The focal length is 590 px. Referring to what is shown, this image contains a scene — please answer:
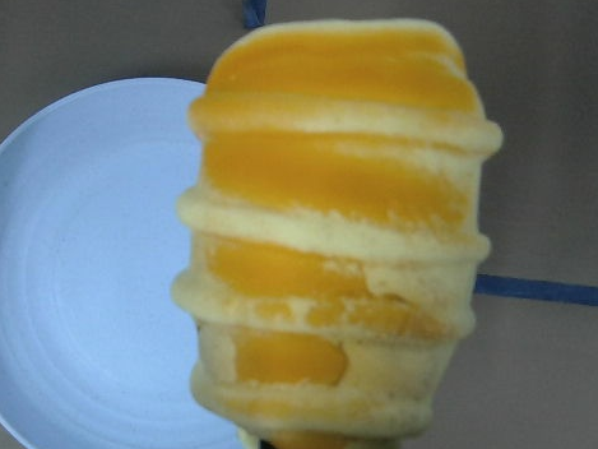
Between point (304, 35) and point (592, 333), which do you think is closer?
point (304, 35)

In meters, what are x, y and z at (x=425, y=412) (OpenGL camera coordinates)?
(0.024, -0.036, -0.113)

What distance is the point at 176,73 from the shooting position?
28.1 centimetres

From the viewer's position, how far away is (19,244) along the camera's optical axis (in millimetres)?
275

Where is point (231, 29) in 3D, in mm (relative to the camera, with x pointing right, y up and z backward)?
(-32, 92, -281)

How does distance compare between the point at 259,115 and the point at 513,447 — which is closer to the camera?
the point at 259,115

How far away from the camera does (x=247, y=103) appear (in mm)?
112

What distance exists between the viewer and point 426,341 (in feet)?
0.357

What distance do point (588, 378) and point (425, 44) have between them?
247 millimetres

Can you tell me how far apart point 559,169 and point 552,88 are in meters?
0.038

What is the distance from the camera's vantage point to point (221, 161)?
0.378ft

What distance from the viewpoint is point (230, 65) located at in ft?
0.395

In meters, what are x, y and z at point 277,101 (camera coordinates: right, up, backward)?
(-0.004, 0.023, -0.110)

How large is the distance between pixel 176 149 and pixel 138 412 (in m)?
0.129

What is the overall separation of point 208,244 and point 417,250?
0.131 feet

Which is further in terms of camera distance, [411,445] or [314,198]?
[411,445]

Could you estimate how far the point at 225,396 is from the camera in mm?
113

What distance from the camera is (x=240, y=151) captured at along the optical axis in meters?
0.113

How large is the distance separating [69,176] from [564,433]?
0.273 m

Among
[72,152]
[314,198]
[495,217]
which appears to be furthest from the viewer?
[495,217]

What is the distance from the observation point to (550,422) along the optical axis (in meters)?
0.300

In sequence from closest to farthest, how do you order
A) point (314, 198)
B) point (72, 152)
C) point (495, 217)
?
point (314, 198) < point (72, 152) < point (495, 217)
